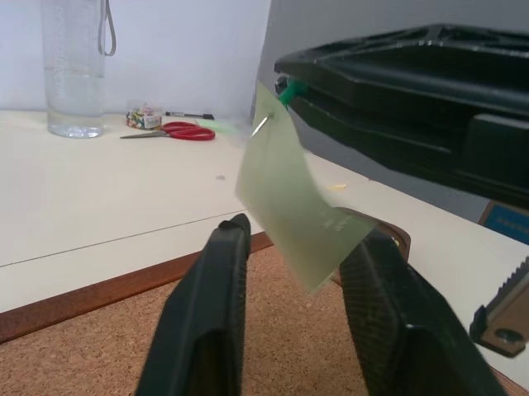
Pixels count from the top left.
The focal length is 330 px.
How much distance separates the camera from the green note @ (292, 194)? Answer: 8.8 cm
how far away is the spot at pixel (95, 33) from the camera in this shot Answer: 42.4 cm
Tell me how far into the scene the dark green pushpin @ (285, 91) sits, measured from the camera. Answer: 8.7 cm
Along the viewing direction, how far away is the spot at pixel (323, 373)? Answer: 16.4 cm
I'm wondering how far the spot at pixel (148, 324) is from the spot at pixel (42, 252). Answer: 10.9 cm
Estimate the distance from the camera to the spot at pixel (378, 100). Answer: 6.8 cm
distance from camera to the spot at pixel (148, 324)? Answer: 17.0 cm
